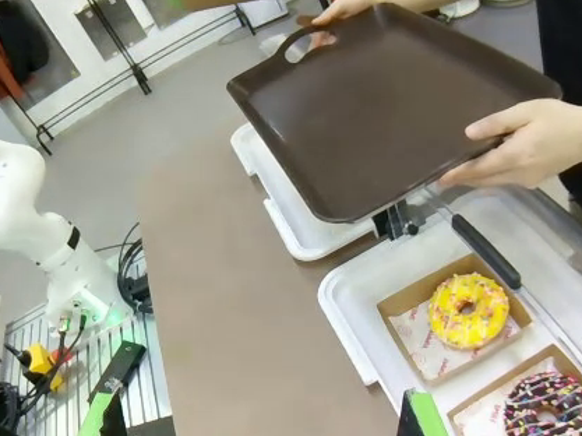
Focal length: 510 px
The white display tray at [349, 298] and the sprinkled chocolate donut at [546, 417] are 0.303 meters apart.
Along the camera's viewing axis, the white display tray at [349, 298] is 0.657 meters out.
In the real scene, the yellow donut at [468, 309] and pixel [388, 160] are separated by 0.197 meters, point to point.
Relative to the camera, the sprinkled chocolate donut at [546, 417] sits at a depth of 0.425 meters.
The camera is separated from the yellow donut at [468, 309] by 0.559 meters.
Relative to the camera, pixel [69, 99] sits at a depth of 4.026 meters.
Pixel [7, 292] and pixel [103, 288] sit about 2.013 meters from each other.
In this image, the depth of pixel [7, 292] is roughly 2.599 meters.
